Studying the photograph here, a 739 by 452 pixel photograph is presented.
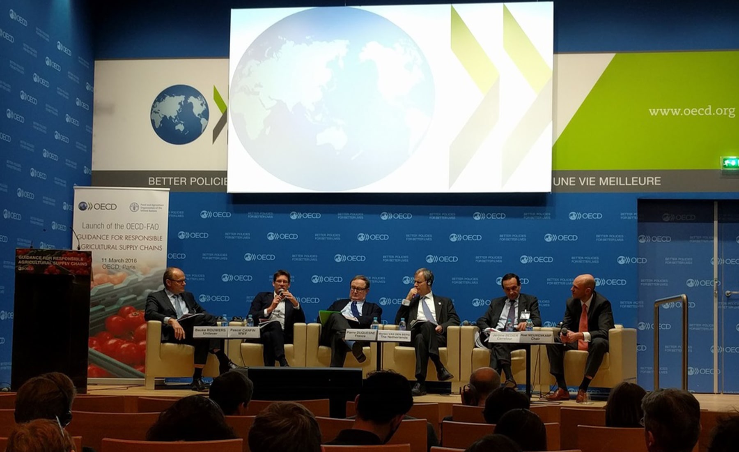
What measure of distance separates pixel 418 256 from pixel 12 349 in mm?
4210

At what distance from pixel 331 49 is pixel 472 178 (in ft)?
7.00

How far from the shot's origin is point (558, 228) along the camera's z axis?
28.8ft

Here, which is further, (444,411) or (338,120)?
(338,120)

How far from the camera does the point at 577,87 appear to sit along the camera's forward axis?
888cm

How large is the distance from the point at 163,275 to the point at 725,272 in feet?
19.4

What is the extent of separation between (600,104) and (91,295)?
5.81 m

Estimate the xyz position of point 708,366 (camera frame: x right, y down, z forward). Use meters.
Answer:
(3.59, 1.49, 8.62)

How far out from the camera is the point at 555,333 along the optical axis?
7766mm

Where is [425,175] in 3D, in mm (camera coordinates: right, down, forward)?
(608, -550, 8828)

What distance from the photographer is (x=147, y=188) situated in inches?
350

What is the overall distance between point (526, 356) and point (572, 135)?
10.3 ft

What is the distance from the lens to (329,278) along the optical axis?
900cm

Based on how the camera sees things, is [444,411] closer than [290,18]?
Yes

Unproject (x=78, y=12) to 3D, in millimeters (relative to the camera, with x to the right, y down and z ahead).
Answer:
(-3273, -2392, 9141)

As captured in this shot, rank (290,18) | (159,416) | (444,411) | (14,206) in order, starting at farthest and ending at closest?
(290,18), (14,206), (444,411), (159,416)

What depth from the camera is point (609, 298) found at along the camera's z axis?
28.3ft

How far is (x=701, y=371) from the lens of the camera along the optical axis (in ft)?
28.3

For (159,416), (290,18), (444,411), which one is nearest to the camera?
(159,416)

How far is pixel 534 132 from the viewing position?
8.71m

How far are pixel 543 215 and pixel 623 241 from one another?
0.88 meters

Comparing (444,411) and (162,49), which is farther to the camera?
(162,49)

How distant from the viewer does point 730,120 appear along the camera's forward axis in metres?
8.63
